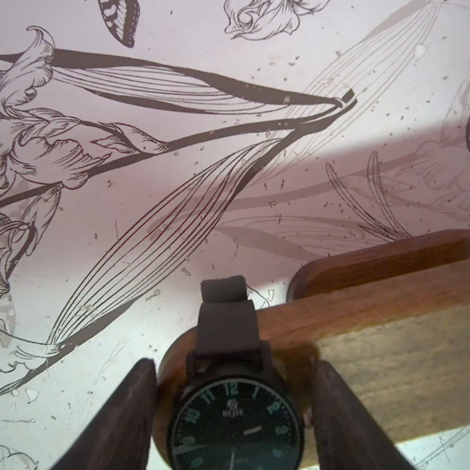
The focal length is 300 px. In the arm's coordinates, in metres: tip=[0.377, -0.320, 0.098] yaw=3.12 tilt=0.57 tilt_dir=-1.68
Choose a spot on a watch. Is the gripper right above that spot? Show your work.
Watch: pixel (237, 430)
Spot straight below the gripper: (237, 377)
Gap right in the image ≈ -0.001 m
Gap up in the image ≈ -0.005 m
Image right, in the arm's axes = (cos(yaw), sin(yaw)) = (cos(3.12), sin(3.12)) = (-1.000, 0.022)
Image up, in the arm's axes = (-sin(yaw), cos(yaw)) = (-0.022, -1.000)
Move = gap right × image right + gap up × image up = -0.001 × (-1.000, 0.022) + (-0.005) × (-0.022, -1.000) = (0.001, 0.005) m
Target = tip + move = (0.377, -0.320) + (0.001, 0.005) = (0.378, -0.315) m
Distance to move = √(0.001² + 0.005²) = 0.005 m
Lined up (within 0.02 m)? 0.005 < 0.02, so yes
